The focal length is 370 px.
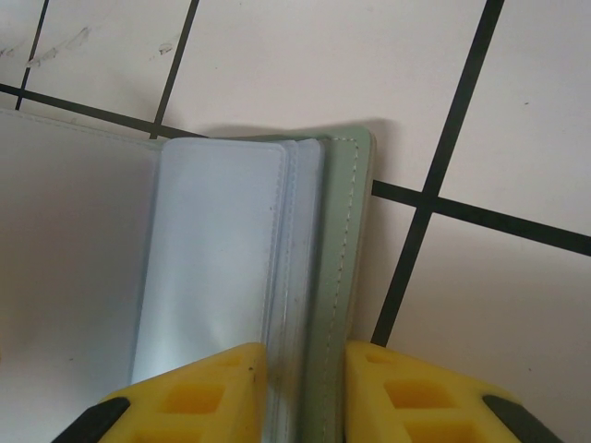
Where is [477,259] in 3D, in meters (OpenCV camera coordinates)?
(0.042, 0.008, 0.083)

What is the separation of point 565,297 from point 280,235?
0.064 m

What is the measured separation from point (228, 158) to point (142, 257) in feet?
0.153

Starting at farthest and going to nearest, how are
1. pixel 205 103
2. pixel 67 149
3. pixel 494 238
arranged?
pixel 205 103 > pixel 67 149 > pixel 494 238

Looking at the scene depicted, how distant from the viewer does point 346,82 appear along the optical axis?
0.102 metres

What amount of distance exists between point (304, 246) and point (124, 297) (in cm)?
6.7

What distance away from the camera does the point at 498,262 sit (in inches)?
3.19

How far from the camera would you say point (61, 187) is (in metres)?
0.102

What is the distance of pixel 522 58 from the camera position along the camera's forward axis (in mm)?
83

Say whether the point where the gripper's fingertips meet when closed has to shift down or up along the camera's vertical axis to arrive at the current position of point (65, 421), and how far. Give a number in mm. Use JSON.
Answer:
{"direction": "down", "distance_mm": 25}

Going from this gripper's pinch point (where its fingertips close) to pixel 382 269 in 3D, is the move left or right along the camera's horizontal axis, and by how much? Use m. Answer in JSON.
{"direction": "right", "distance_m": 0.020}

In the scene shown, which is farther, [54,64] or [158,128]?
[54,64]

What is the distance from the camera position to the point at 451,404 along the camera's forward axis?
0.063m

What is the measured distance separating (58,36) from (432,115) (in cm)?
17.5

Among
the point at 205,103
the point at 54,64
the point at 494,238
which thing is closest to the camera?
the point at 494,238

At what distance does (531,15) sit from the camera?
8.3 centimetres

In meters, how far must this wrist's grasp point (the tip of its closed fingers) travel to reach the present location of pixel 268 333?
0.011

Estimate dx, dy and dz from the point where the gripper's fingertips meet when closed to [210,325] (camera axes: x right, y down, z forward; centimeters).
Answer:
(-2.6, -0.6, 1.0)

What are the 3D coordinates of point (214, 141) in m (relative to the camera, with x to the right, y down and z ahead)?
(-0.024, -0.025, 0.108)

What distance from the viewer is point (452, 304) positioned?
0.277ft

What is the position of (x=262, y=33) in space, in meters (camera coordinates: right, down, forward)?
(-0.010, -0.061, 0.116)

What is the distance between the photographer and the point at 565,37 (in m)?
0.079

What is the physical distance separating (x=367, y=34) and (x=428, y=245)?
0.197ft

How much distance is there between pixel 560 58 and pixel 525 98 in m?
0.010

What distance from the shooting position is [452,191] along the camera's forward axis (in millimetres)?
87

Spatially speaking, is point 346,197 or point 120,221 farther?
point 120,221
